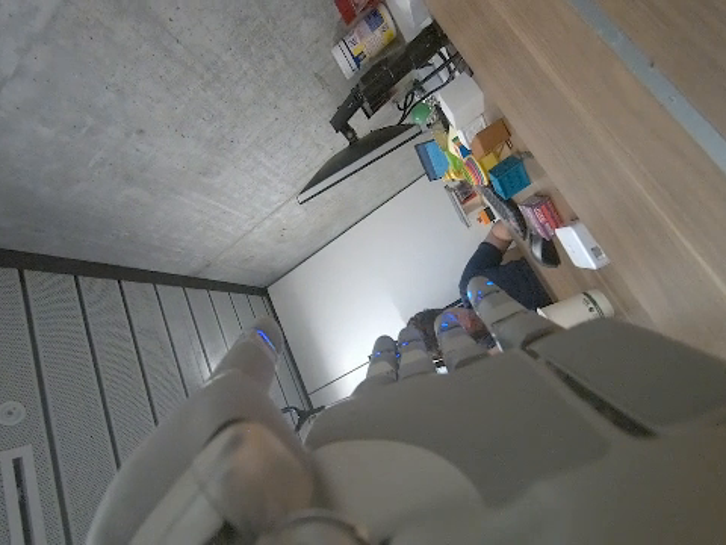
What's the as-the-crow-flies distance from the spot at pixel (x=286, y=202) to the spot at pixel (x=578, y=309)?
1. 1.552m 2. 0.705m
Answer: 1. 1.552m
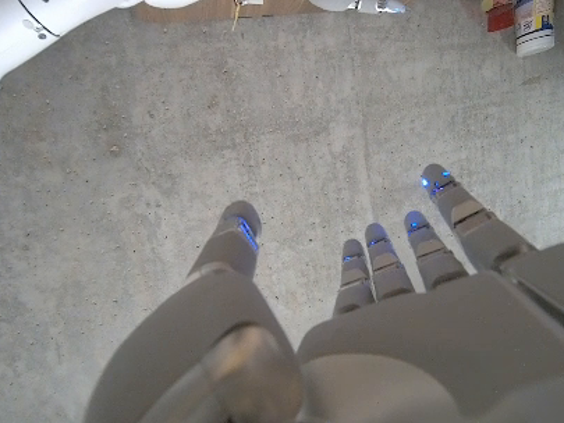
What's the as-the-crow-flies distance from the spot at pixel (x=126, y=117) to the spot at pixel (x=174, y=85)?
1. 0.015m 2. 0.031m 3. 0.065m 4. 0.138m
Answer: 4. 0.138m
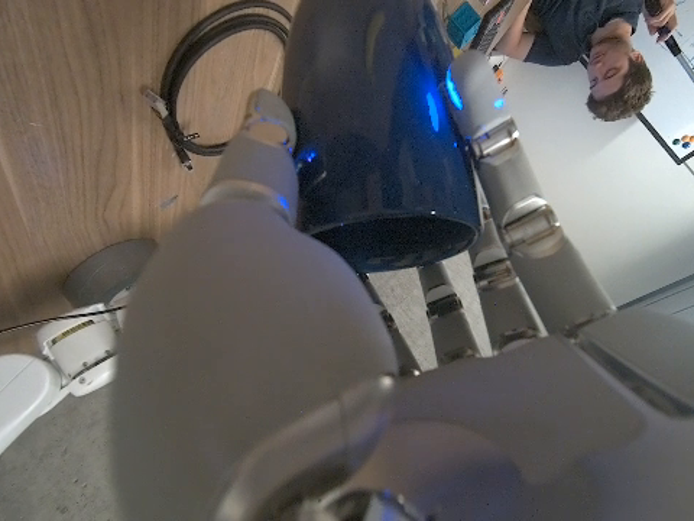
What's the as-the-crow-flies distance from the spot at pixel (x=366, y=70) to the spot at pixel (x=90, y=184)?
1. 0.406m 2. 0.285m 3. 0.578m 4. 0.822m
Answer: 1. 0.406m
